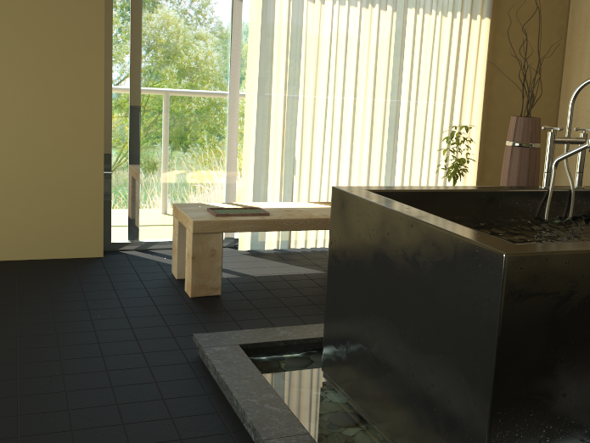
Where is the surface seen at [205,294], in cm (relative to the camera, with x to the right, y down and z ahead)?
(-45, 37, 389)

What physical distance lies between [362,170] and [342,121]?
363 millimetres

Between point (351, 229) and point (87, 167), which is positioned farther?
point (87, 167)

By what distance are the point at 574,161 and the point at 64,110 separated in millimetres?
3515

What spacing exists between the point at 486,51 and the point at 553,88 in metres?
0.69

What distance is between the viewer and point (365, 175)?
5081 mm

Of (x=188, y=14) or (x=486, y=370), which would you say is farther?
(x=188, y=14)

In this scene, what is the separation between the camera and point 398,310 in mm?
2250

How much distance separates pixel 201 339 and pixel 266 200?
1919 millimetres

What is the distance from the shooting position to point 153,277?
421 centimetres

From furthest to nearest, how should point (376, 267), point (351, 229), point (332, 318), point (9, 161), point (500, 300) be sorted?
point (9, 161) → point (332, 318) → point (351, 229) → point (376, 267) → point (500, 300)

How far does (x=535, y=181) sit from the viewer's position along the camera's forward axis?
15.2 feet

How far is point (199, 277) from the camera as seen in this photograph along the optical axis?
3858mm

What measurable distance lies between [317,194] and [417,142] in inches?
31.3

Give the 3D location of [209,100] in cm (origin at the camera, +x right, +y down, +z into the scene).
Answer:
(-54, -77, 483)

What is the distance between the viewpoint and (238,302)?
382 cm

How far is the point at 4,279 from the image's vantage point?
4.05m

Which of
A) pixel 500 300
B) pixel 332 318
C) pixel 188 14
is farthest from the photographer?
pixel 188 14

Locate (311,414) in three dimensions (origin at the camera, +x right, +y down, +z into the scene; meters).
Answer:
(0.06, 0.65, 2.55)

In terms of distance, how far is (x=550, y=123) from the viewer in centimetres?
555

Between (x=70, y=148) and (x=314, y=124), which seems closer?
(x=70, y=148)

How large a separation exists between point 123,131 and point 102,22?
0.67 m

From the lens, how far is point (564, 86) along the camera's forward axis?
549 cm
